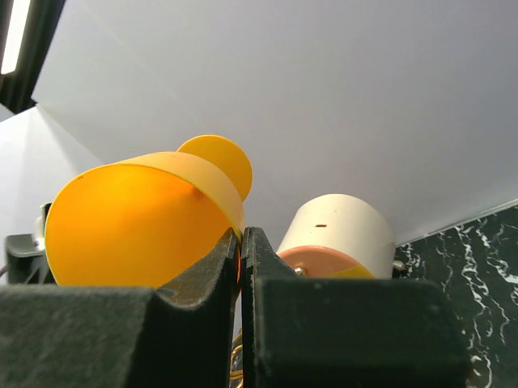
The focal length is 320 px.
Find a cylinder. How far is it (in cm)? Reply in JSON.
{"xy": [337, 234], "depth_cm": 59.2}
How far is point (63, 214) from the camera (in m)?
0.135
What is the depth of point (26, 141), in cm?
88.0
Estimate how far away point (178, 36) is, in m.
0.698
